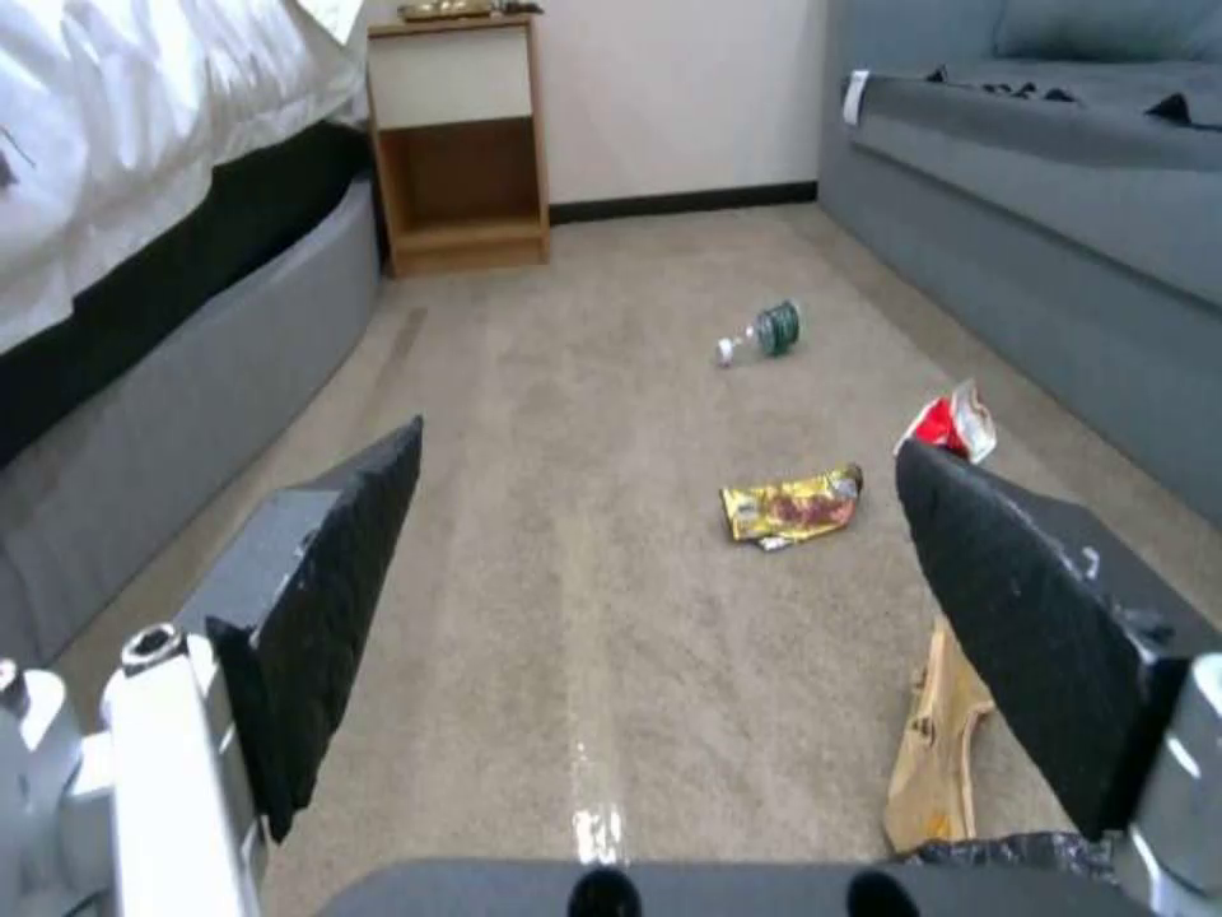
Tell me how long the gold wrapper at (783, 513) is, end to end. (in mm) Measured along its longest side, the gold wrapper at (783, 513) is about 165 mm.
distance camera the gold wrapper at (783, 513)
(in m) Seen from the camera, the gold wrapper at (783, 513) lies at a depth of 0.763 m.
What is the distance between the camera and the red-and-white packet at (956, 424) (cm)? The red-and-white packet at (956, 424) has a depth from the camera of 83.7 cm.
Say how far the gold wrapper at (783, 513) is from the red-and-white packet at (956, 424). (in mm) The 3D distance between the gold wrapper at (783, 513) and the red-and-white packet at (956, 424) comes to 277 mm.
